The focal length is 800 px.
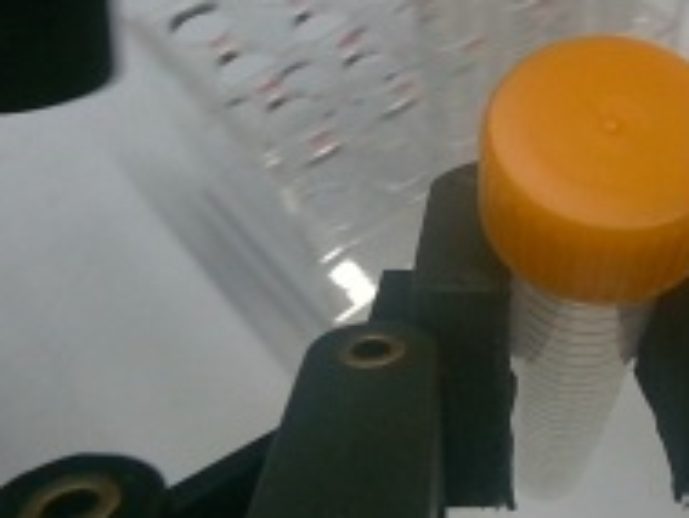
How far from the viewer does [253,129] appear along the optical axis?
20.3cm

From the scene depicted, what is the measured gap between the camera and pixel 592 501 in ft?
0.661

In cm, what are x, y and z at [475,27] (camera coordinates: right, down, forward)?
(3.6, -6.3, 21.1)

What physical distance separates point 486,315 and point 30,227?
249mm

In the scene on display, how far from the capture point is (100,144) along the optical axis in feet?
1.026

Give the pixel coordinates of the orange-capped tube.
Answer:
(599, 191)

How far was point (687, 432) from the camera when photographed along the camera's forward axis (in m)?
0.076

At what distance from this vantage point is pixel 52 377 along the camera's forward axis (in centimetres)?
25.7

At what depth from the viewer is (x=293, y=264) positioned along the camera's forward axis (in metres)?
0.263

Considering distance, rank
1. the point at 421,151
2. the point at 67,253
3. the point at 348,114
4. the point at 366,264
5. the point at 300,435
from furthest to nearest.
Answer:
the point at 67,253, the point at 366,264, the point at 421,151, the point at 348,114, the point at 300,435

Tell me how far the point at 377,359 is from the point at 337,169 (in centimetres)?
13.4

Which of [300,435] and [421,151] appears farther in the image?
[421,151]

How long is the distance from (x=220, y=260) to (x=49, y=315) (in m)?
0.054

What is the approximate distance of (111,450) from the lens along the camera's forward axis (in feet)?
0.785

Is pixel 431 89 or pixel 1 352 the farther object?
pixel 1 352

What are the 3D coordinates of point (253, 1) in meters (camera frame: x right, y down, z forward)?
(-0.025, -0.073, 0.233)

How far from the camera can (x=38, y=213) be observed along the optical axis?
29.8cm
